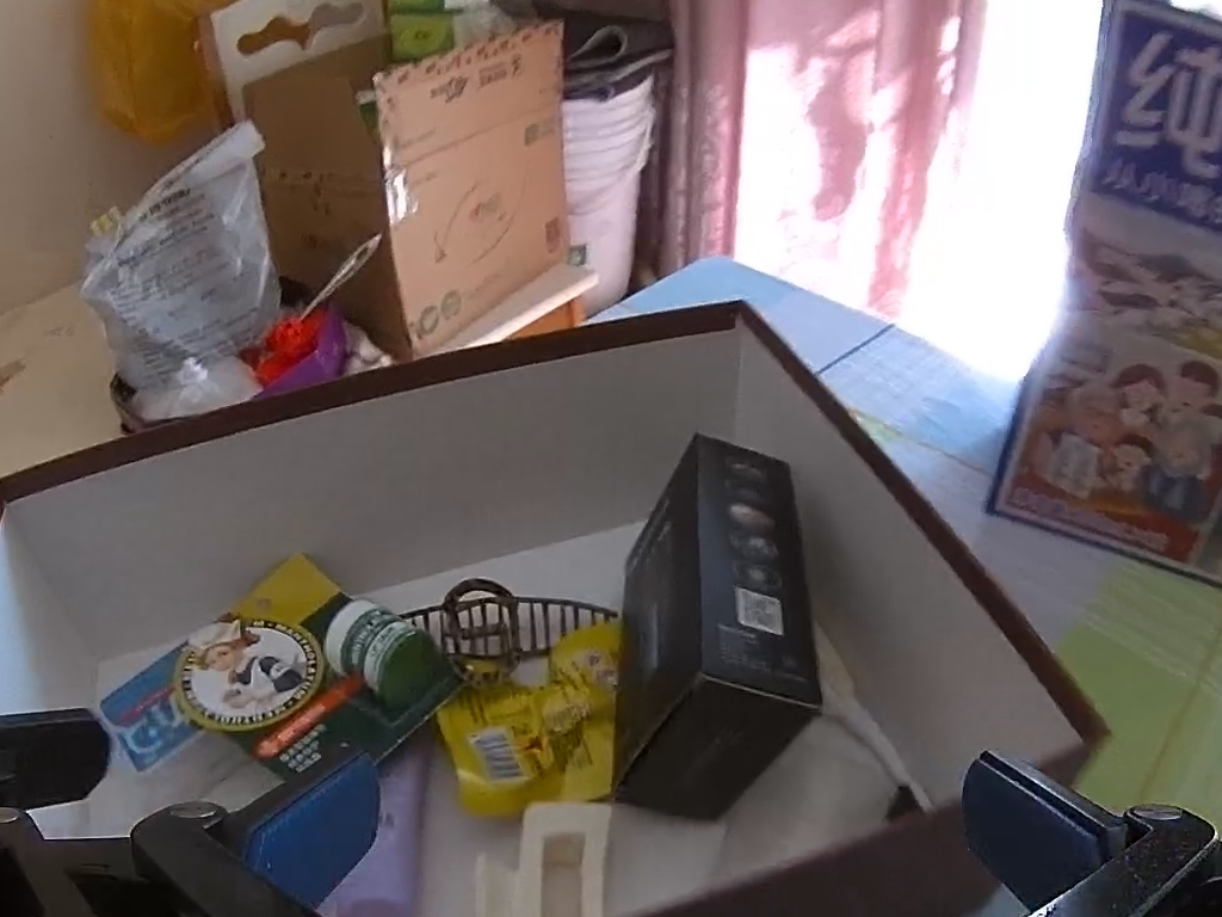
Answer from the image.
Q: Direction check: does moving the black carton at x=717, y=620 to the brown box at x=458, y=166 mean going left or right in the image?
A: left
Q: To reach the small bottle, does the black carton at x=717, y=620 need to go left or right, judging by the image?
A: left
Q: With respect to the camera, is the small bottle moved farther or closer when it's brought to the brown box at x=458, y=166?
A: farther
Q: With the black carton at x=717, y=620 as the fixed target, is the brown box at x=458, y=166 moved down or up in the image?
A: down
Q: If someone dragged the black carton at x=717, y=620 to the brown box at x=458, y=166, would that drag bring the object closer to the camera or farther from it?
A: farther
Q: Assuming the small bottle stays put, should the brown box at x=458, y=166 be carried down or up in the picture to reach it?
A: down
